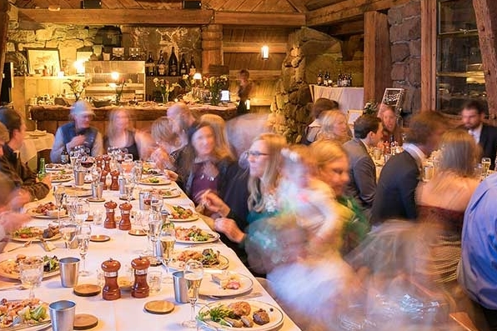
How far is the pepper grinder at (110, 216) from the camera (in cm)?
374.4
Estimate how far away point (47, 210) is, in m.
4.125
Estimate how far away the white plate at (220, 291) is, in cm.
266.2
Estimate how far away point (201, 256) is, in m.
3.012
